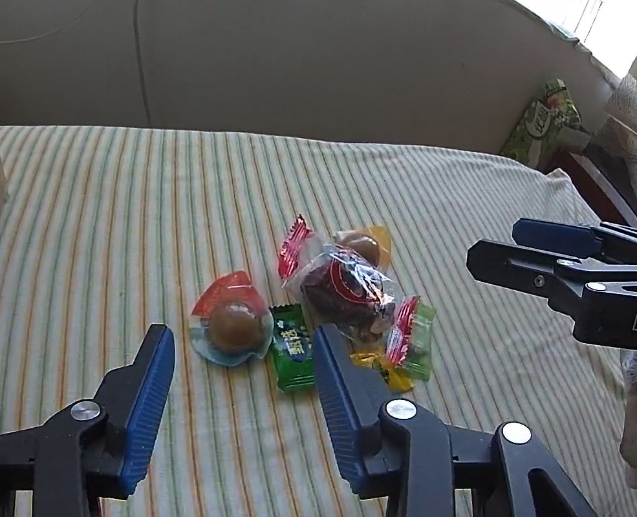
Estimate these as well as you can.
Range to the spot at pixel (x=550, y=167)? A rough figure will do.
Maybe 34 inches.
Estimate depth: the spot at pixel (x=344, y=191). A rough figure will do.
Depth: 11 inches.
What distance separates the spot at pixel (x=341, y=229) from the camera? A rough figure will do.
Depth: 10 inches.
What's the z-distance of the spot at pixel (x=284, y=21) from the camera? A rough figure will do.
The spot at pixel (x=284, y=21) sits about 21 inches away.
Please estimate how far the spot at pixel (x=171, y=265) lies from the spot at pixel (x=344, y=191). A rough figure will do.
Somewhere around 6 inches.
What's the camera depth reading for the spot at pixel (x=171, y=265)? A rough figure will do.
8 inches, roughly.
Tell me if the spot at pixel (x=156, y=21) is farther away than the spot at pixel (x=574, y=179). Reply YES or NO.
NO
